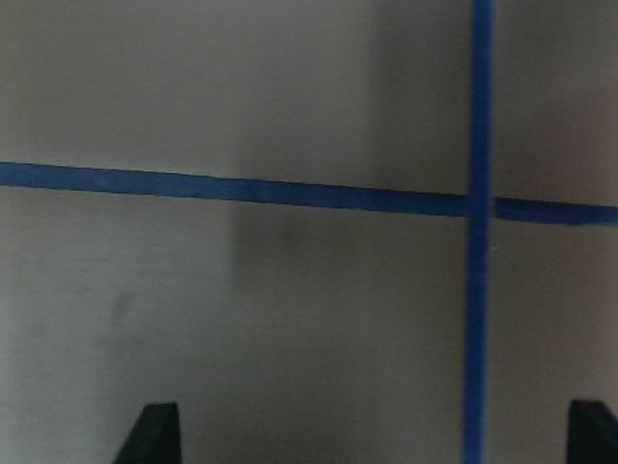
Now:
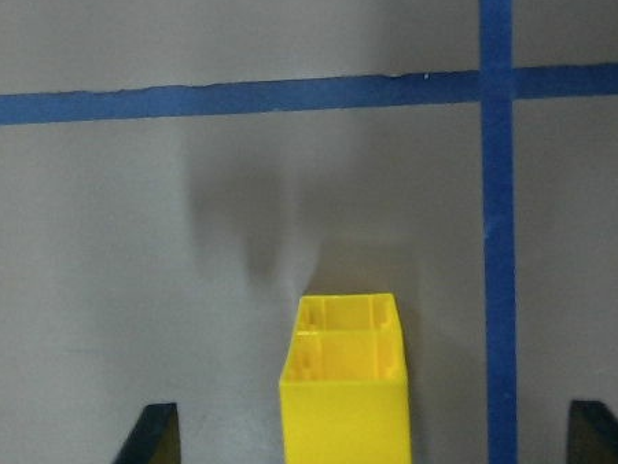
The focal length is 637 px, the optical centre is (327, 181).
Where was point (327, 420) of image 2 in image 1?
out of view
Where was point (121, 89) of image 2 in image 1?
out of view
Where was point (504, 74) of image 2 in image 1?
out of view
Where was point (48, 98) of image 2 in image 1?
out of view
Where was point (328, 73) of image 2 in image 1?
out of view
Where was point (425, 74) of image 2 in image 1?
out of view
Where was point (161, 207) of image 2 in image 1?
out of view
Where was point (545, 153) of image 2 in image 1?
out of view
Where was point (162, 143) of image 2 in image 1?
out of view
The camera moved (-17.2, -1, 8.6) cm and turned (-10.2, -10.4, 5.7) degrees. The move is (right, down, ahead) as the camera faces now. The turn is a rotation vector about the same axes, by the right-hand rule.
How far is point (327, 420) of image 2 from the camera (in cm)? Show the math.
In image 1: out of view, so can't triangulate
Depth: about 15.5 cm
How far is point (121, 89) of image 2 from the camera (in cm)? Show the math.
In image 1: out of view, so can't triangulate
Depth: about 20.6 cm
